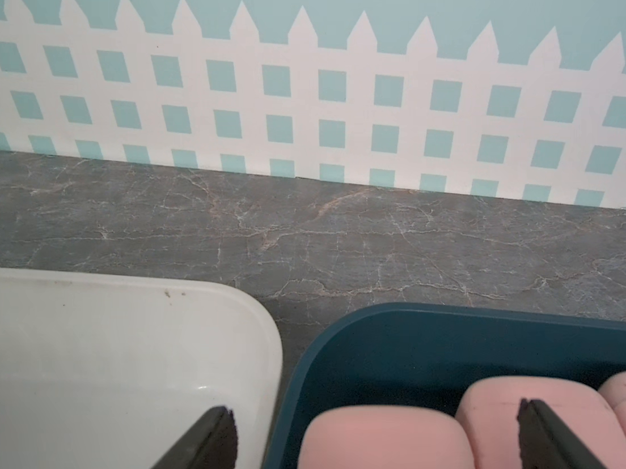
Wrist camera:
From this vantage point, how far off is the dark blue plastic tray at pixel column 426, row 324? approx. 183 millimetres
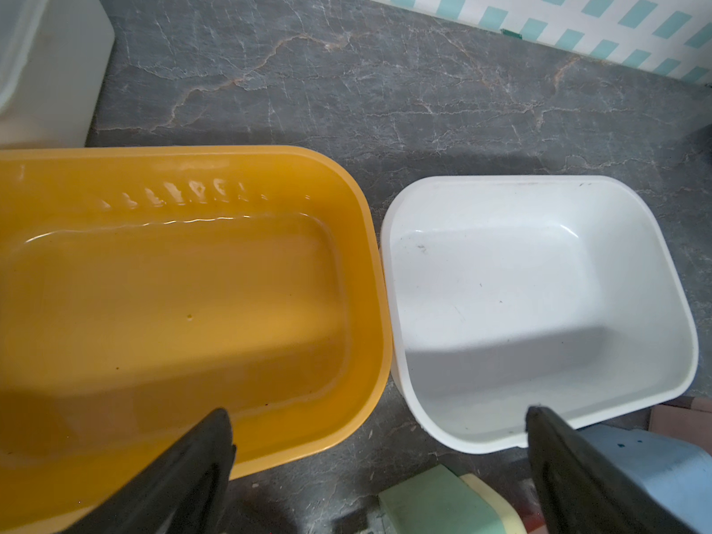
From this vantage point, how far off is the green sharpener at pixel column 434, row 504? approx. 170 millimetres
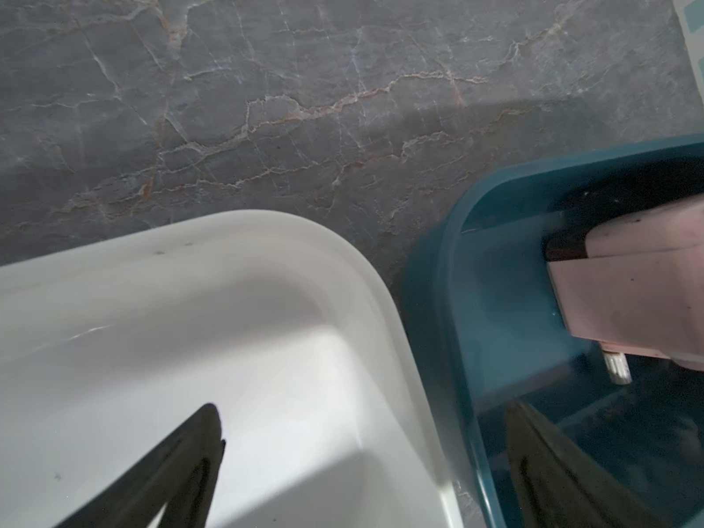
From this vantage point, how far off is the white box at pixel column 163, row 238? approx. 87 millimetres
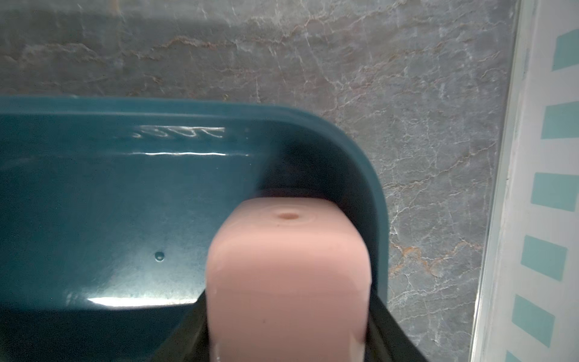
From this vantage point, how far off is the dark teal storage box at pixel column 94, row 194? approx. 130 millimetres
